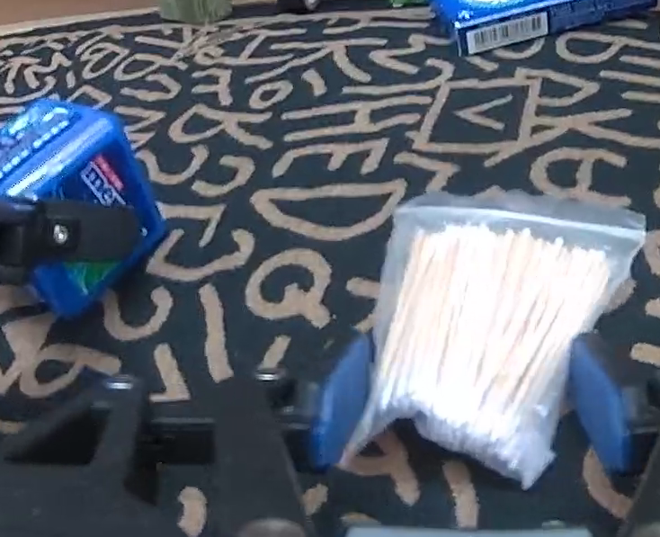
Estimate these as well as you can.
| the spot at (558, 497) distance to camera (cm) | 13.9 |
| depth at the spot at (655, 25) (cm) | 27.7 |
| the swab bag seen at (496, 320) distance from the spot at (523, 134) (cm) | 12.4 |
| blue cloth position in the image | Can't see any blue cloth. |
